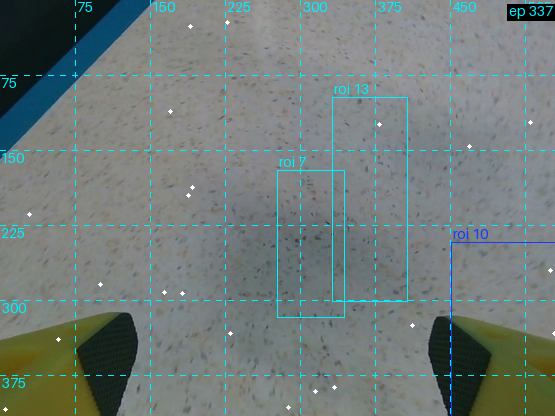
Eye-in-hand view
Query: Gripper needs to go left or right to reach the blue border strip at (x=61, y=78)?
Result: left
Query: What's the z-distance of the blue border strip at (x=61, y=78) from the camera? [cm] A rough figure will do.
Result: 29
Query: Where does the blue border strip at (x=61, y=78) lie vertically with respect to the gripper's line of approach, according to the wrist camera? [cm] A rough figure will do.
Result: 4 up
